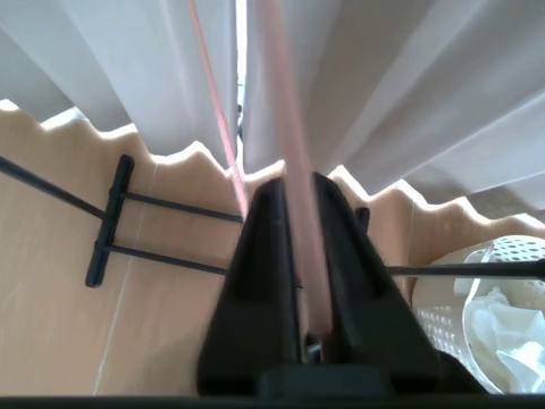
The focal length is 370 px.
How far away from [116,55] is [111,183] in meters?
0.585

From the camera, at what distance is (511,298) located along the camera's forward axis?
113.4cm

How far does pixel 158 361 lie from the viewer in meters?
1.070

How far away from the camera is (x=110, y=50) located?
25.56 inches

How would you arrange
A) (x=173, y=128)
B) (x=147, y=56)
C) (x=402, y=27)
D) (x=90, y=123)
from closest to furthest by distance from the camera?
(x=402, y=27) < (x=147, y=56) < (x=173, y=128) < (x=90, y=123)

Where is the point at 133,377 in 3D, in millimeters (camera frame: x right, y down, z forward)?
(-398, 496, 1055)

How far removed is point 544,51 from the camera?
1.544ft

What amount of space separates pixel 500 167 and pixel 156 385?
3.503ft

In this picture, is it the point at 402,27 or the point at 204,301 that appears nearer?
the point at 402,27

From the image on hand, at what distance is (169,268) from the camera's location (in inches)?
44.39

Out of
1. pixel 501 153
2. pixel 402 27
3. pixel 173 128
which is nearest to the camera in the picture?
pixel 402 27

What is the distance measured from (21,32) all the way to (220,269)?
2.443ft

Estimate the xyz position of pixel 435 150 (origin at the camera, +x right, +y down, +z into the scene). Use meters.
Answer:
(0.337, -0.112, 0.772)

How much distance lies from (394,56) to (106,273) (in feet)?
3.216

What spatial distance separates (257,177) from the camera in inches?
47.18

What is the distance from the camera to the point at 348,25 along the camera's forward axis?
21.45 inches

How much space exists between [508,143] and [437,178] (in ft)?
1.060

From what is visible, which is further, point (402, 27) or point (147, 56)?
point (147, 56)

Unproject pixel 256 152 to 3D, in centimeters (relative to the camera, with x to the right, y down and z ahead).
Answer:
(-4.4, -14.0, 100.4)

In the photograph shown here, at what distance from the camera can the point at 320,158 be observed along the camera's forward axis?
100.9 centimetres

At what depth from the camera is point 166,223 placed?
115.5cm

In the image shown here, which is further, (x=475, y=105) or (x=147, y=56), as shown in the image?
(x=147, y=56)

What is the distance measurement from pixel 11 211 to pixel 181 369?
703mm
